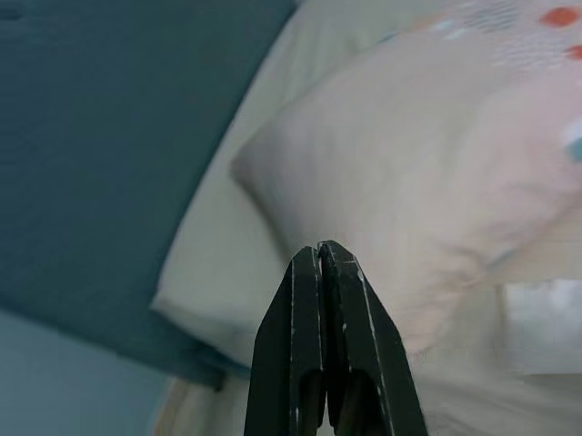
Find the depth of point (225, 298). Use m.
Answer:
The camera is 0.477 metres from point (225, 298).
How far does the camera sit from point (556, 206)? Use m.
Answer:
Approximately 0.331 metres.
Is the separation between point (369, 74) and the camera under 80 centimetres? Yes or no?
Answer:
Yes
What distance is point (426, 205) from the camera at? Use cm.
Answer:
Maybe 31.4 centimetres.
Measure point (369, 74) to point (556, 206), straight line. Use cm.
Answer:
That's roughly 24.0 centimetres.
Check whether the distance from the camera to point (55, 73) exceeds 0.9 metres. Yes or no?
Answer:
No
